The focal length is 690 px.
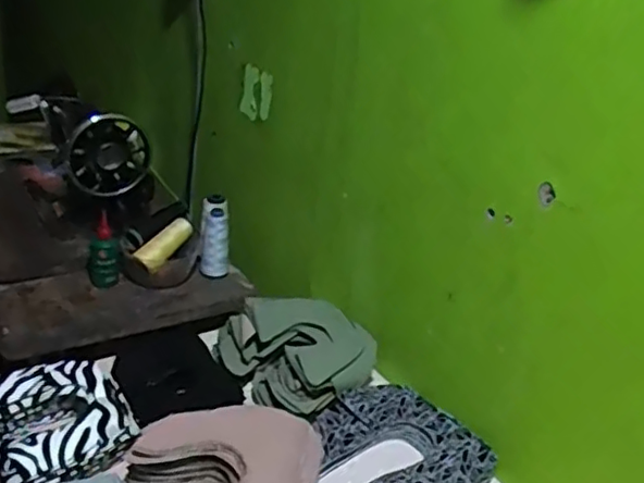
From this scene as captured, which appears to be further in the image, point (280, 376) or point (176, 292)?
point (176, 292)

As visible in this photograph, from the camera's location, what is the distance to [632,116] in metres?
0.594

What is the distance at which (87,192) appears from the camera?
107.7 centimetres

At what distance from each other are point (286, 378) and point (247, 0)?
0.612m

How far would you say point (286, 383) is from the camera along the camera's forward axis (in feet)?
2.654

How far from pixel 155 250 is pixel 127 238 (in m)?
0.045

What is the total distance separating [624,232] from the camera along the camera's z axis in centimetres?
63.2

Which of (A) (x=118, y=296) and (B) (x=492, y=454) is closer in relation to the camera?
(B) (x=492, y=454)

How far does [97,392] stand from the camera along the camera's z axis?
769mm

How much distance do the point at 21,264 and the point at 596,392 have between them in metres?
0.847

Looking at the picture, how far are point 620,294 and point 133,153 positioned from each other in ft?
2.517

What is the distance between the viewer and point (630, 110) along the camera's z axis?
1.951ft

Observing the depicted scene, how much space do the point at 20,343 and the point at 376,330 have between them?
482 millimetres

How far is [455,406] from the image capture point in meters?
0.811

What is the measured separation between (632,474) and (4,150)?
1278 mm

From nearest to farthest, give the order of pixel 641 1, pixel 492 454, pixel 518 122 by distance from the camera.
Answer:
pixel 641 1, pixel 518 122, pixel 492 454

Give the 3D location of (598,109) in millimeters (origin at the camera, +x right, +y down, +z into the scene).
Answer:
(248, -118, 617)

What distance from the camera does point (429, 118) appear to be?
789mm

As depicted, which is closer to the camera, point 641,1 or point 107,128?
point 641,1

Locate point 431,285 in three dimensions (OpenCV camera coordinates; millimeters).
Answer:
(129, 52, 814)

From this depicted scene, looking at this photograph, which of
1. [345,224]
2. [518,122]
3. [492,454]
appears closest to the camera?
[518,122]

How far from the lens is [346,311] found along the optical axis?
94.1cm

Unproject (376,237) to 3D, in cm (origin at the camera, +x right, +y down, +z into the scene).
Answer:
(7.1, -0.5, 88.4)
